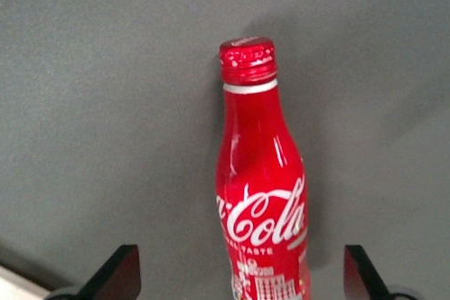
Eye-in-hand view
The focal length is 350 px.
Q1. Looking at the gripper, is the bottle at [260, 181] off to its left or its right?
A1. Should be right.

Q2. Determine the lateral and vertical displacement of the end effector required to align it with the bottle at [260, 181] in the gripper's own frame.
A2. The gripper should go 1.0 cm right and 2.9 cm up.

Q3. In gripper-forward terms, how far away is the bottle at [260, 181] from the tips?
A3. Around 1.3 cm forward.

